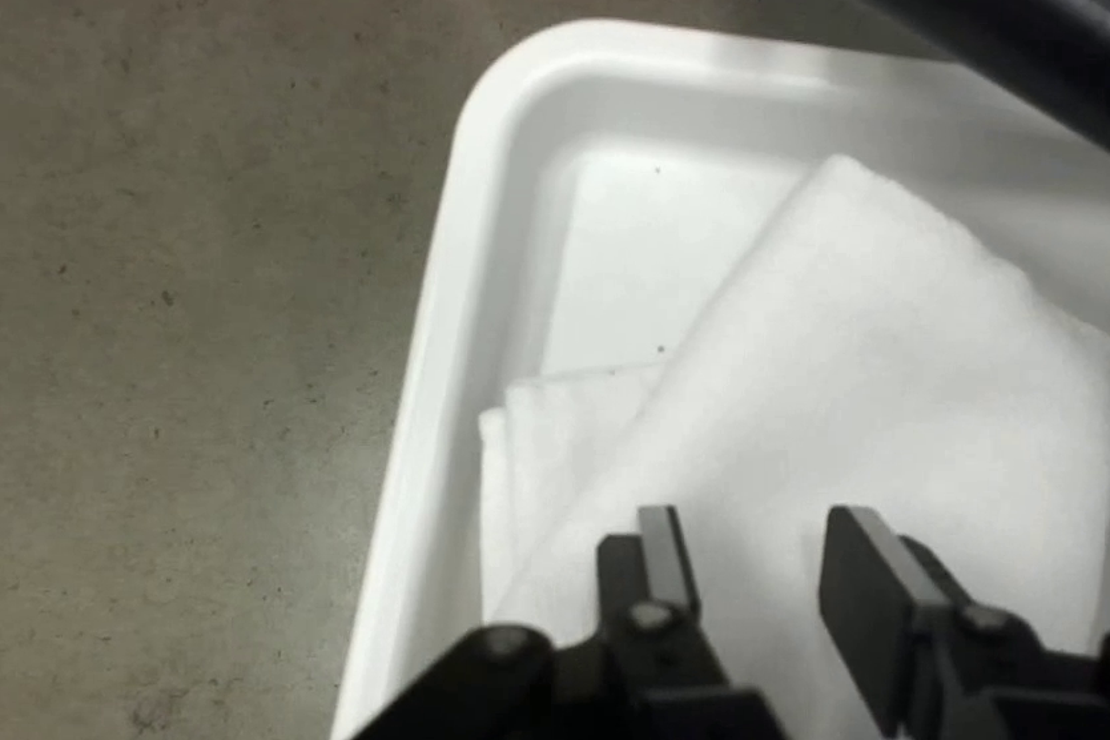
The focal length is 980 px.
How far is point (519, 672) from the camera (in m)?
0.11
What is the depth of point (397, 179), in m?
1.04
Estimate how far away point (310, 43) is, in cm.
106.3
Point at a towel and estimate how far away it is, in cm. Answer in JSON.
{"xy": [883, 382], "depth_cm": 17.5}
